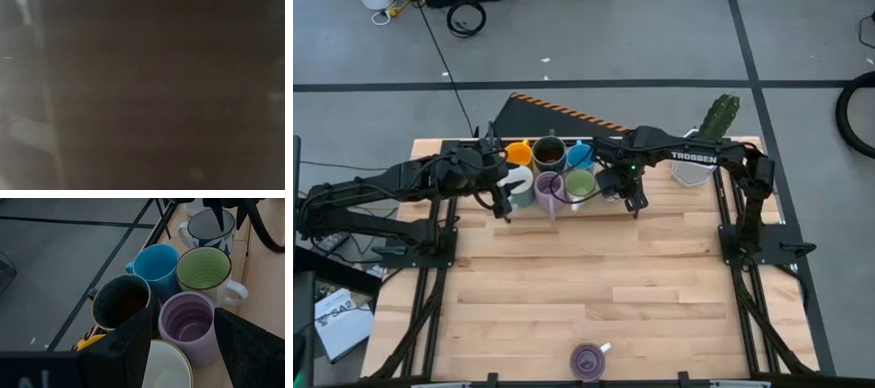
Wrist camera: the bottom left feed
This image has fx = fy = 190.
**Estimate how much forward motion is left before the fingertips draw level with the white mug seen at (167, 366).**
Looks like 80 millimetres.

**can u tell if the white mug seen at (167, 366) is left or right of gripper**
Hmm, left.

